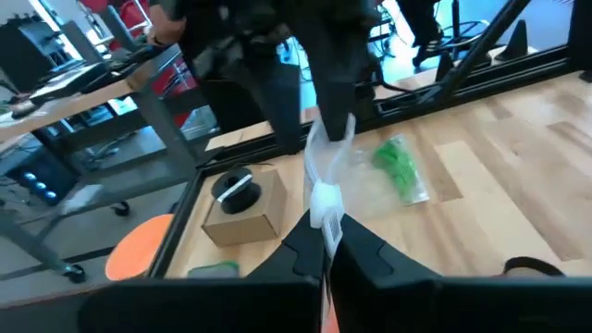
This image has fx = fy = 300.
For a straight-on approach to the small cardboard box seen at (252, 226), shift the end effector 7.8 centimetres to the left and 16.9 centimetres down.
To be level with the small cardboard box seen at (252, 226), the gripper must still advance 28.1 centimetres.
